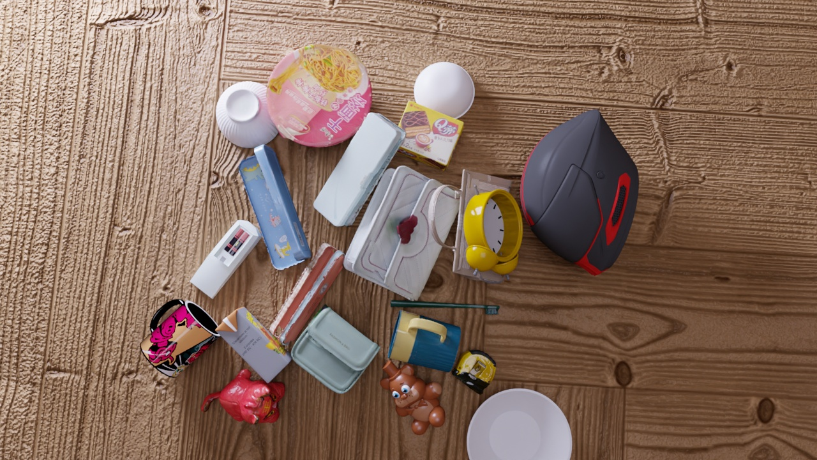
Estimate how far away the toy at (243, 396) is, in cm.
95.9
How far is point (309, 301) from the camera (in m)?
0.968
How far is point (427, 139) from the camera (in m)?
0.992
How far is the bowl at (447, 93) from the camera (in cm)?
104.2
